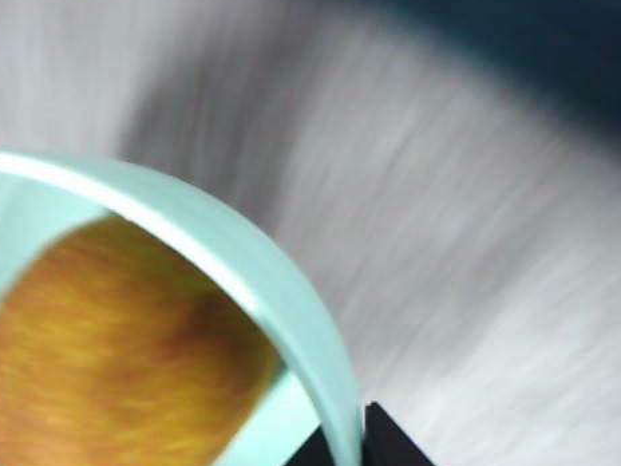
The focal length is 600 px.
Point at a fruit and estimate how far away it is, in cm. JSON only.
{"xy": [119, 368], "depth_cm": 10.8}
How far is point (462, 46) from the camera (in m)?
0.15
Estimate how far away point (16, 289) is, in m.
0.12
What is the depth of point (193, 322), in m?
0.11
